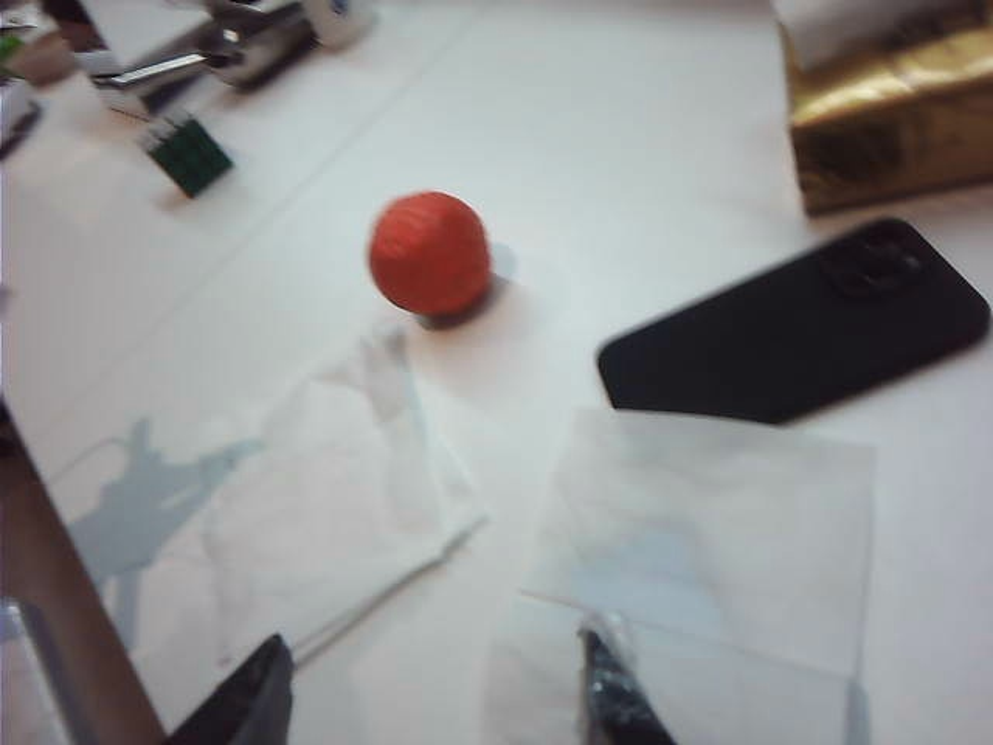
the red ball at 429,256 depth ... 40 centimetres
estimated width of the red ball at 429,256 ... 7 centimetres
